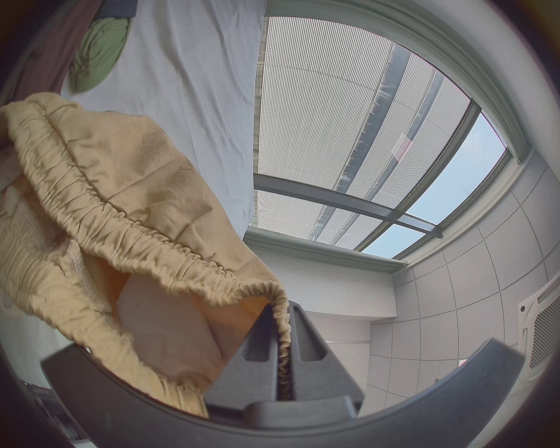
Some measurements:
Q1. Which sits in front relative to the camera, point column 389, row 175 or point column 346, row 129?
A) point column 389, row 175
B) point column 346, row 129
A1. B) point column 346, row 129

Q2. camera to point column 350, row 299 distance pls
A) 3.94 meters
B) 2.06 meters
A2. B) 2.06 meters

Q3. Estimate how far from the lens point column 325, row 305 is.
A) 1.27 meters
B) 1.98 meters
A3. B) 1.98 meters

